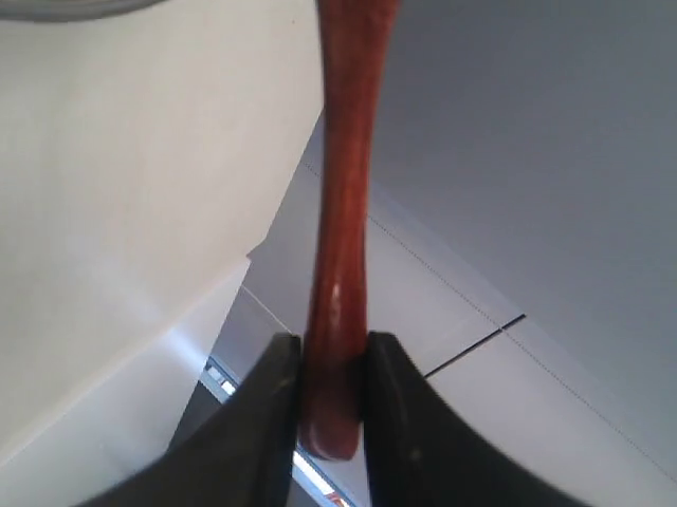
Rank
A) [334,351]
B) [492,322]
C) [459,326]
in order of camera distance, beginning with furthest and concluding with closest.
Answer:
[459,326]
[492,322]
[334,351]

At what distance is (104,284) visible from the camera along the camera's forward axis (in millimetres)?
369

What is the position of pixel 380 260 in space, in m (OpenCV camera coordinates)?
(0.084, 0.056, 1.015)

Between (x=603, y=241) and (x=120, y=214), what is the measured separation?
62.0 cm

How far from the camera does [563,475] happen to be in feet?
3.743

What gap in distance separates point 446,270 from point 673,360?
354 mm

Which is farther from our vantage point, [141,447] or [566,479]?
[566,479]

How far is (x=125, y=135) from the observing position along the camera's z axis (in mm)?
264

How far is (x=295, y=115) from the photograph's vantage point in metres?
0.433

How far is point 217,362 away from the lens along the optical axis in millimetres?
1922

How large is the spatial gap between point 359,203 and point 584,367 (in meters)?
0.916

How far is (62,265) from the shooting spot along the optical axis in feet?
1.004

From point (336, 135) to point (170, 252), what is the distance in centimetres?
35.9

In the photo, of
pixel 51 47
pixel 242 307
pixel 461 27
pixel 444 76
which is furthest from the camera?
pixel 242 307

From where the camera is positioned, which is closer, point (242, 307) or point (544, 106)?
point (544, 106)

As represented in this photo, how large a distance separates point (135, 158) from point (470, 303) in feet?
2.474

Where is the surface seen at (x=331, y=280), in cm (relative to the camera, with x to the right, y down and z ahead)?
(-0.1, 1.0, 10.3)

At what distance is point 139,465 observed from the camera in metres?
1.230

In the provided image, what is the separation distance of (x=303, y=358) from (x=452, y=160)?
677 millimetres

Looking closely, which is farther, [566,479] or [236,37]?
[566,479]

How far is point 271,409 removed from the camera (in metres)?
0.083

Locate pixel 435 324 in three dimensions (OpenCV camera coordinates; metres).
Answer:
(0.198, 0.189, 1.054)

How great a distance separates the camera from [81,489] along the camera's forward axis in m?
0.863
